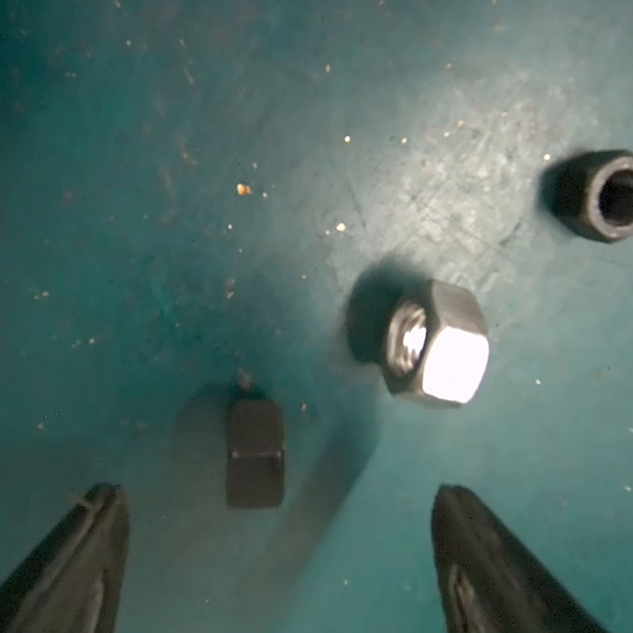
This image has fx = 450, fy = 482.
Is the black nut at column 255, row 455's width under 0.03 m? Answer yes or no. Yes
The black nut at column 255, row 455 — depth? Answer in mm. Depth: 94 mm.
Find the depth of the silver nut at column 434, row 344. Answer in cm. About 8.9 cm from the camera.
